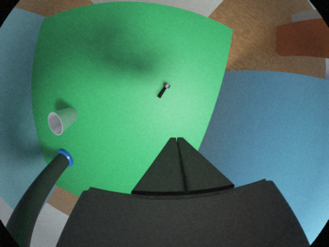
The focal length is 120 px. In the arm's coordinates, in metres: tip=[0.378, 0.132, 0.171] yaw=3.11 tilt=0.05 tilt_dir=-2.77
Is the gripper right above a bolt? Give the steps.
Bolt: at (163, 89)
Going straight down, the gripper lands at: (165, 101)
Gap right in the image ≈ -0.006 m
Gap up in the image ≈ 0.034 m
Image right, in the arm's axes = (cos(yaw), sin(yaw)) = (cos(3.11), sin(3.11)) = (-1.000, 0.032)
Image up, in the arm's axes = (-sin(yaw), cos(yaw)) = (-0.032, -1.000)
Move = gap right · image right + gap up · image up = -0.006 · (-1.000, 0.032) + 0.034 · (-0.032, -1.000) = (0.005, -0.034) m
New position = tip + move = (0.378, 0.132) + (0.005, -0.034) = (0.383, 0.098) m
Distance to move = √(0.005² + (-0.034)²) = 0.034 m
Lined up (within 0.02 m)? 0.034 ≥ 0.02, so no
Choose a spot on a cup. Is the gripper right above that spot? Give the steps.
Cup: at (65, 118)
Going straight down, the gripper lands at: (165, 101)
Gap right in the image ≈ -0.279 m
Gap up in the image ≈ -0.012 m
Image right, in the arm's axes = (cos(yaw), sin(yaw)) = (cos(3.11), sin(3.11)) = (-1.000, 0.032)
Image up, in the arm's axes = (-sin(yaw), cos(yaw)) = (-0.032, -1.000)
Move = gap right · image right + gap up · image up = -0.279 · (-1.000, 0.032) + (-0.012) · (-0.032, -1.000) = (0.279, 0.003) m
New position = tip + move = (0.378, 0.132) + (0.279, 0.003) = (0.657, 0.135) m
Distance to move = √(0.279² + 0.003²) = 0.279 m
Lined up (within 0.02 m)? 0.279 ≥ 0.02, so no
